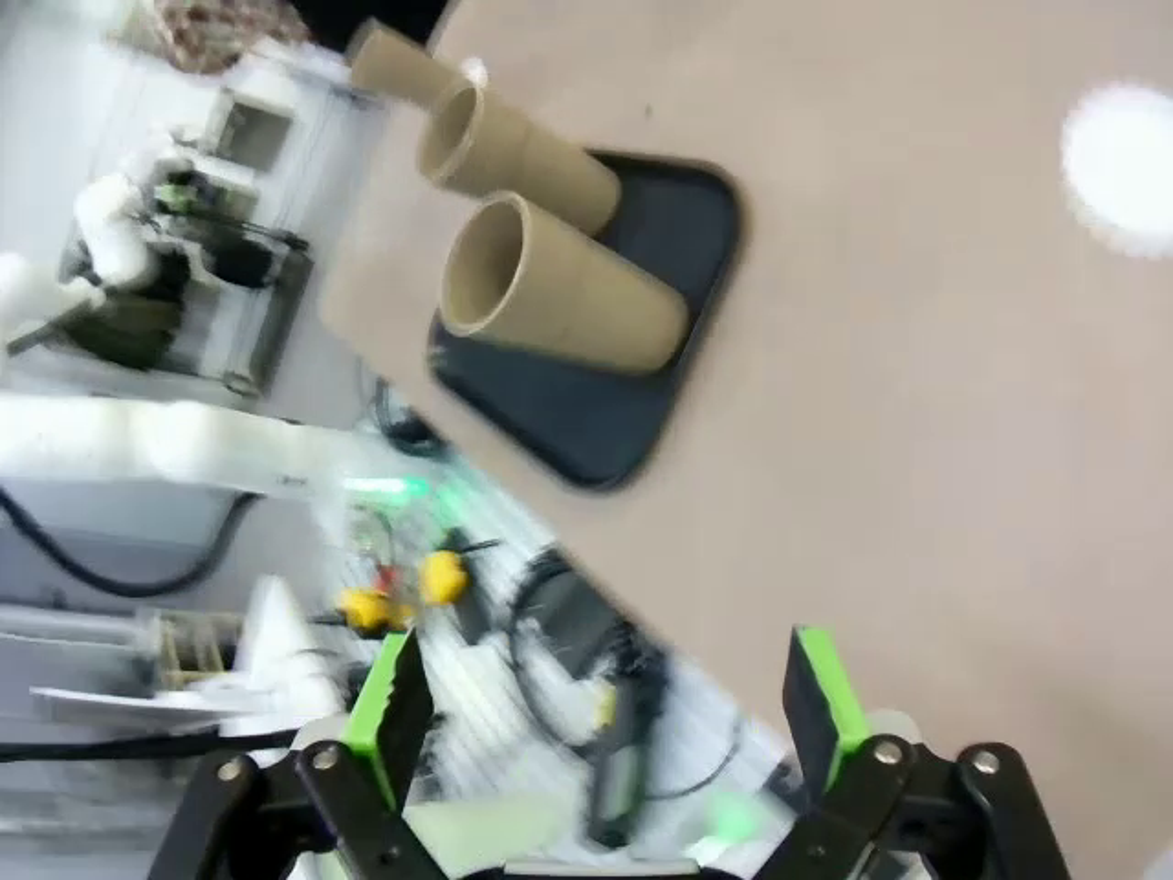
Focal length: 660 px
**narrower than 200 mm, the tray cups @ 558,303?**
yes

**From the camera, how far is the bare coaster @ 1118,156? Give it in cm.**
25.6 cm

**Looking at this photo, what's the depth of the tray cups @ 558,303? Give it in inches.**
14.7 in

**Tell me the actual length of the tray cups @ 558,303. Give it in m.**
0.167 m

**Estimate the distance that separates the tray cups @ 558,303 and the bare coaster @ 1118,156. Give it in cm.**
34.5 cm

